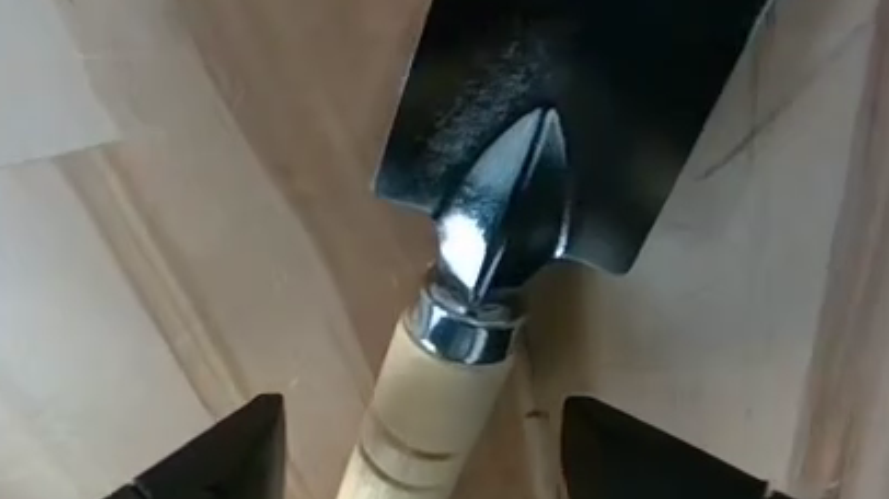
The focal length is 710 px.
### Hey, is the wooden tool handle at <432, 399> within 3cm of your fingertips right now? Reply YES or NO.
YES

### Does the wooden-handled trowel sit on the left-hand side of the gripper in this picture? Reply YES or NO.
NO

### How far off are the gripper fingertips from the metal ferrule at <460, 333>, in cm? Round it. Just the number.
3

